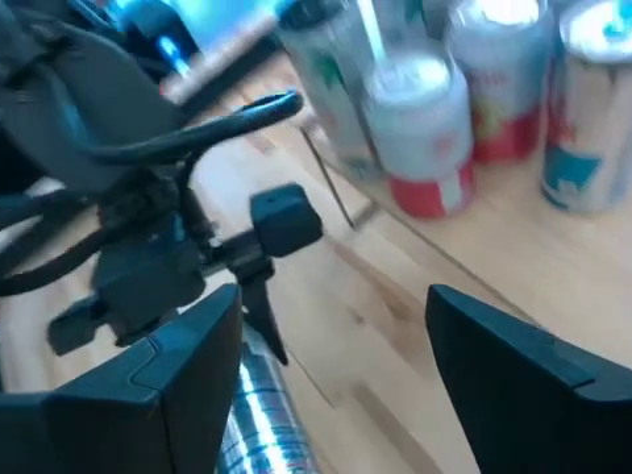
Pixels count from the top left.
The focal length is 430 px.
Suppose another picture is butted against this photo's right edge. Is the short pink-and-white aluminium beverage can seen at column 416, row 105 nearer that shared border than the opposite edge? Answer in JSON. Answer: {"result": "yes"}
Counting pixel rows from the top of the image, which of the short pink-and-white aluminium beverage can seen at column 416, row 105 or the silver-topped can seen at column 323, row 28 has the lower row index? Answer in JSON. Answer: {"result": "the silver-topped can"}
